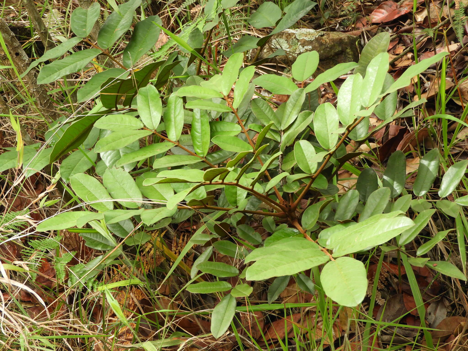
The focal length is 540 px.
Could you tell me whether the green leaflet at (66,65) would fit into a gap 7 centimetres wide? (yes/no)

yes

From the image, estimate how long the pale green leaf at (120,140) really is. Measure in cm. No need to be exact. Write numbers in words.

eight centimetres

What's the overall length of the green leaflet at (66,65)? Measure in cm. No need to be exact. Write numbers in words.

eleven centimetres

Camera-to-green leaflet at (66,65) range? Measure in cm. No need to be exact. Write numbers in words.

ninety centimetres

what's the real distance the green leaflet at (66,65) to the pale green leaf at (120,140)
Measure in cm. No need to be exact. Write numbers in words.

twenty-one centimetres

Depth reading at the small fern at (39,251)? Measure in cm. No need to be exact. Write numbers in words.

ninety-seven centimetres

